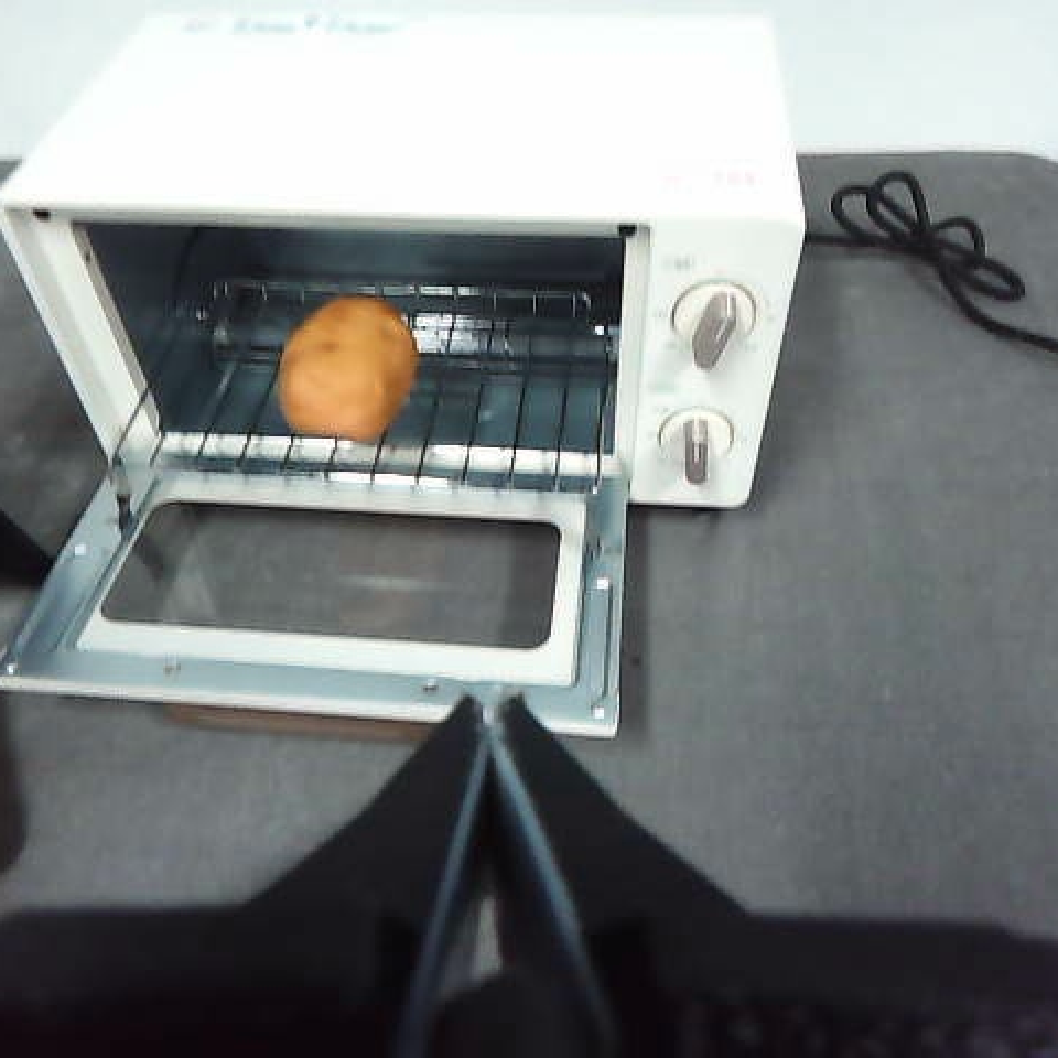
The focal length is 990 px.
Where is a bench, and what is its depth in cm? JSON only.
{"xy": [876, 664], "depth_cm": 50.1}
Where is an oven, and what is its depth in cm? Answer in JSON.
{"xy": [437, 133], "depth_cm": 46.7}
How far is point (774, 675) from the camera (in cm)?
49.9
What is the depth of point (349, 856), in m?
0.087
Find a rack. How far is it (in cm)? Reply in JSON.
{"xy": [437, 408], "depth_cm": 60.0}
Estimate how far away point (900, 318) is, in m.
0.689
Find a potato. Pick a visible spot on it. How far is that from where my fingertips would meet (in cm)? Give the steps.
Where the fingertips would meet: pixel (506, 764), depth ≈ 12.3 cm
Potato: pixel (349, 364), depth ≈ 48.3 cm
Ahead = object depth - fingertip depth = 48.3 - 12.3 = 36.0 cm
Right of the fingertips ≈ -7.3 cm
Down from the fingertips ≈ -10.8 cm
Distance = √(ahead² + right² + down²) = √(36.0² + (-7.3)² + (-10.8)²) = 38.3 cm
